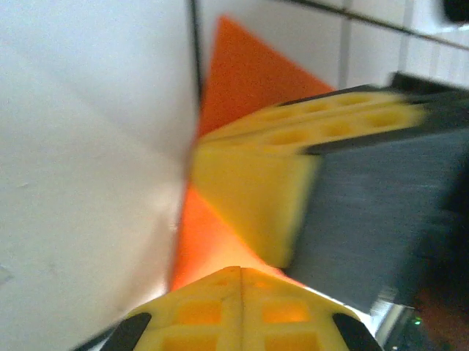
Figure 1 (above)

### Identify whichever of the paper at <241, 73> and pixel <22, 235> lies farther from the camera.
the paper at <241, 73>

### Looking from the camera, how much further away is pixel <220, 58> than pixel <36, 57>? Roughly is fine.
roughly 3 cm

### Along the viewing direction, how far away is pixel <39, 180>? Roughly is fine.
roughly 7 cm

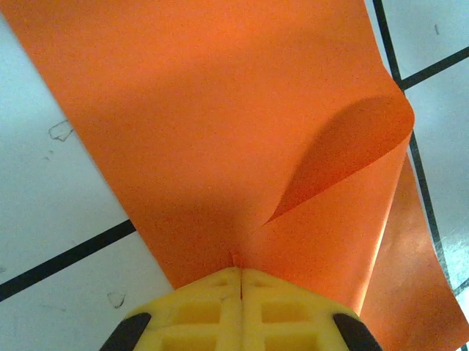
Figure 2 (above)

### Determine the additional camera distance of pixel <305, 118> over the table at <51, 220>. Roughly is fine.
roughly 2 cm

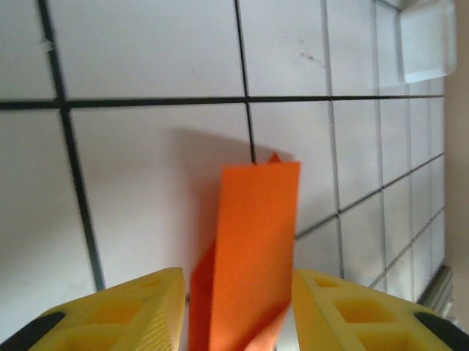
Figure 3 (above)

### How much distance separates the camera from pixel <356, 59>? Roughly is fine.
roughly 27 cm

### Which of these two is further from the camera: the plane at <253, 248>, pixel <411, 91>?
pixel <411, 91>

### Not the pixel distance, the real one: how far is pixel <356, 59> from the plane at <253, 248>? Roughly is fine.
roughly 22 cm

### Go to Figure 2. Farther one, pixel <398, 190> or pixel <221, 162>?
pixel <398, 190>

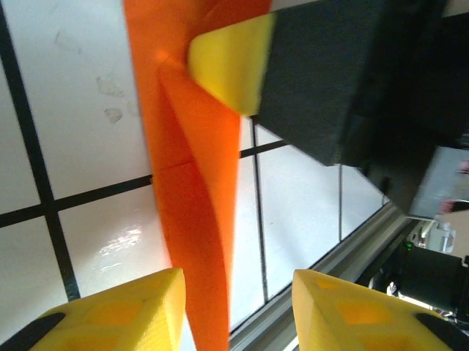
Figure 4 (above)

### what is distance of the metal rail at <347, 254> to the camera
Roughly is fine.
roughly 27 cm

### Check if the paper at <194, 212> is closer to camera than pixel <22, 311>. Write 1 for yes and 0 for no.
0

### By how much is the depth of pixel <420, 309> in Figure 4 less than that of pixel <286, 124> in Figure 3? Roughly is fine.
14 cm

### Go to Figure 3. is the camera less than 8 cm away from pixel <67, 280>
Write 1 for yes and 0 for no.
0

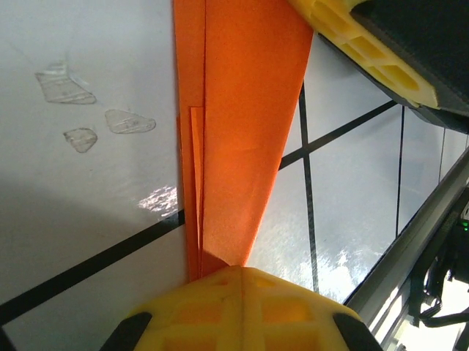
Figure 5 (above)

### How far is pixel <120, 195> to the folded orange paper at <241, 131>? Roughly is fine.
roughly 4 cm

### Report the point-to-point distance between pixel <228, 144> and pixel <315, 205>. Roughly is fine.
roughly 6 cm

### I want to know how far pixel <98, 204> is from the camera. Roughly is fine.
roughly 6 cm

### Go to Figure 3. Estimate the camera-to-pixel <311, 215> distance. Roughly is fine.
roughly 23 cm

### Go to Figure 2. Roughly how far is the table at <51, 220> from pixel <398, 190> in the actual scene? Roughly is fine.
roughly 12 cm

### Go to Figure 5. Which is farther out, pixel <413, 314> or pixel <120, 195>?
pixel <413, 314>

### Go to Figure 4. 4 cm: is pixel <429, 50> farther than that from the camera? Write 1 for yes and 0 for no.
1

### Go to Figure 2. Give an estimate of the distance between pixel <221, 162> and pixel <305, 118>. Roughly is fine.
roughly 3 cm

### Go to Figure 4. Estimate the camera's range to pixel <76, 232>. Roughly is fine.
roughly 10 cm

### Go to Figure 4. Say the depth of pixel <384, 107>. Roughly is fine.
roughly 10 cm

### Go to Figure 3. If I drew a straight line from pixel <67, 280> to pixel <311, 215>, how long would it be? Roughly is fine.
roughly 17 cm

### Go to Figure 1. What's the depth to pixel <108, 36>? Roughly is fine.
roughly 7 cm

